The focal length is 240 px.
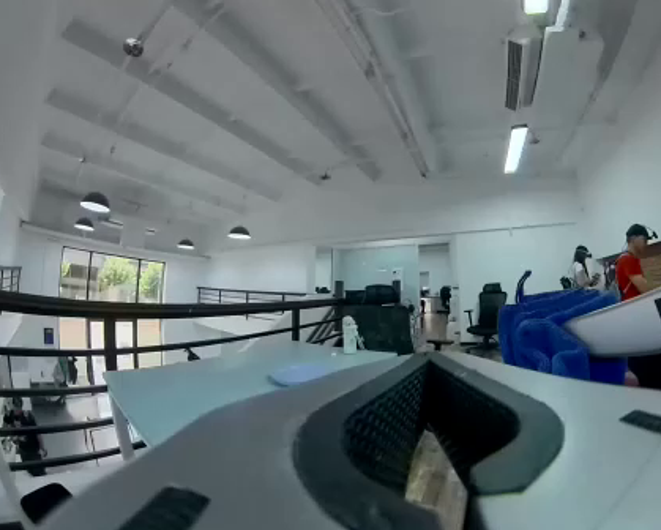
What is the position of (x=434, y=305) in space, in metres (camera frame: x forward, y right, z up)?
(6.527, 3.027, -1.247)

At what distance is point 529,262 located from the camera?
321.6cm

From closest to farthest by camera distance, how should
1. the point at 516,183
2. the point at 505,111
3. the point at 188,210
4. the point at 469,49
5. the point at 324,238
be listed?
the point at 469,49 < the point at 505,111 < the point at 516,183 < the point at 324,238 < the point at 188,210

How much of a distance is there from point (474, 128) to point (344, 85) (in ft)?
6.787

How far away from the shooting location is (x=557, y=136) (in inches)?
91.39

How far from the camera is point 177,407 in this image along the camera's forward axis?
0.649 meters

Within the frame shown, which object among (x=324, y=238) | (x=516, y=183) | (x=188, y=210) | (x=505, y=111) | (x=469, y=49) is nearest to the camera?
(x=469, y=49)

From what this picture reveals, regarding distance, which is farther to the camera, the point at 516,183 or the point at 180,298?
the point at 180,298

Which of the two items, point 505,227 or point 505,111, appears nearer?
point 505,111

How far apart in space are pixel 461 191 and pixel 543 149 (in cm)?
172.3

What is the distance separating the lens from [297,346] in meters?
1.603

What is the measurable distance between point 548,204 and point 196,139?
6.722 meters

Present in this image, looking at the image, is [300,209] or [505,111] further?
[300,209]

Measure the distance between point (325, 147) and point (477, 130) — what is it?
109.14 inches

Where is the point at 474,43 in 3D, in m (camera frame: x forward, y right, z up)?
(1.481, 1.379, 2.235)

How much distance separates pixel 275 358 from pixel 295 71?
313.9 centimetres

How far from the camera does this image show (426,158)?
3.593m

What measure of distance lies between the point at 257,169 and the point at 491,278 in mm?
5358

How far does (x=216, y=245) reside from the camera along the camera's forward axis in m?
7.165

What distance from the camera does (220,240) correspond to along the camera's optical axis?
7.140 meters

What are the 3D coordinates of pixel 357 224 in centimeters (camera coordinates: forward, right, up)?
(515.9, 58.4, 89.4)

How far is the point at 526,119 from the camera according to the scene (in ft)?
7.430

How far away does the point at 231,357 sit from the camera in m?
1.274
